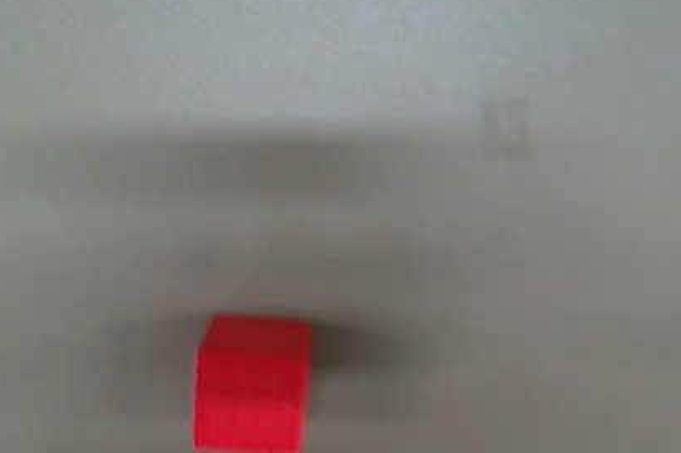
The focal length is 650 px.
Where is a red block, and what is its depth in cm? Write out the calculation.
Position in the image: (251, 360)
Endpoints: (195, 381), (304, 389)
Span in the image = √((304 − 195)² + (389 − 381)²) = 109 px
True span ≈ 4.7 cm
Depth = focal length × true span / span in the image = 650 × 4.7 / 109 = 28.0 cm
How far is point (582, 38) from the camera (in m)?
0.29
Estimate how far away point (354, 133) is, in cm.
30.1
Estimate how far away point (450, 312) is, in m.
0.33
